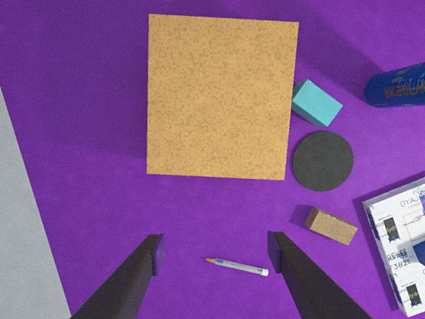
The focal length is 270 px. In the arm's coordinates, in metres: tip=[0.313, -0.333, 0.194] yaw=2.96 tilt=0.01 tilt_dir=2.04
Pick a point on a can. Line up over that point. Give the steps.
Can: pixel (397, 88)
Going straight down, the gripper lands at: (213, 167)
Error right in the image: about 0.238 m
Error up in the image: about 0.095 m
Image right, in the arm's axes = (cos(yaw), sin(yaw)) = (cos(2.96), sin(2.96)) = (-0.984, 0.181)
Image up, in the arm's axes = (-sin(yaw), cos(yaw)) = (-0.181, -0.984)
Move = error right * image right + error up * image up = 0.238 * (-0.984, 0.181) + 0.095 * (-0.181, -0.984) = (-0.251, -0.050) m
New position = tip + move = (0.313, -0.333) + (-0.251, -0.050) = (0.062, -0.383) m
Distance to move = sqrt((-0.251)^2 + (-0.050)^2) = 0.256 m
Lined up already (within 0.02 m)? 0.256 >= 0.02, so no
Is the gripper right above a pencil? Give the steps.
Pencil: pixel (238, 266)
Going straight down, the gripper lands at: (213, 167)
Error right in the image: about 0.039 m
Error up in the image: about -0.187 m
Image right, in the arm's axes = (cos(yaw), sin(yaw)) = (cos(2.96), sin(2.96)) = (-0.984, 0.181)
Image up, in the arm's axes = (-sin(yaw), cos(yaw)) = (-0.181, -0.984)
Move = error right * image right + error up * image up = 0.039 * (-0.984, 0.181) + (-0.187) * (-0.181, -0.984) = (-0.005, 0.191) m
New position = tip + move = (0.313, -0.333) + (-0.005, 0.191) = (0.308, -0.142) m
Distance to move = sqrt((-0.005)^2 + 0.191^2) = 0.191 m
Lined up (within 0.02 m)? 0.191 >= 0.02, so no
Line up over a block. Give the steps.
Block: pixel (314, 103)
Going straight down, the gripper lands at: (213, 167)
Error right in the image: about 0.145 m
Error up in the image: about 0.079 m
Image right, in the arm's axes = (cos(yaw), sin(yaw)) = (cos(2.96), sin(2.96)) = (-0.984, 0.181)
Image up, in the arm's axes = (-sin(yaw), cos(yaw)) = (-0.181, -0.984)
Move = error right * image right + error up * image up = 0.145 * (-0.984, 0.181) + 0.079 * (-0.181, -0.984) = (-0.157, -0.051) m
New position = tip + move = (0.313, -0.333) + (-0.157, -0.051) = (0.156, -0.384) m
Distance to move = sqrt((-0.157)^2 + (-0.051)^2) = 0.165 m
Lined up already (within 0.02 m)? 0.165 >= 0.02, so no
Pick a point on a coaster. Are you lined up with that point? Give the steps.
Coaster: pixel (322, 161)
Going straight down, the gripper lands at: (213, 167)
Error right in the image: about 0.179 m
Error up in the image: about -0.010 m, ignoring height (the point only appears above the landing spot because of the viewpoint)
Image right, in the arm's axes = (cos(yaw), sin(yaw)) = (cos(2.96), sin(2.96)) = (-0.984, 0.181)
Image up, in the arm's axes = (-sin(yaw), cos(yaw)) = (-0.181, -0.984)
Move = error right * image right + error up * image up = 0.179 * (-0.984, 0.181) + (-0.010) * (-0.181, -0.984) = (-0.174, 0.042) m
New position = tip + move = (0.313, -0.333) + (-0.174, 0.042) = (0.139, -0.291) m
Distance to move = sqrt((-0.174)^2 + 0.042^2) = 0.179 m
Lined up (within 0.02 m)? 0.179 >= 0.02, so no
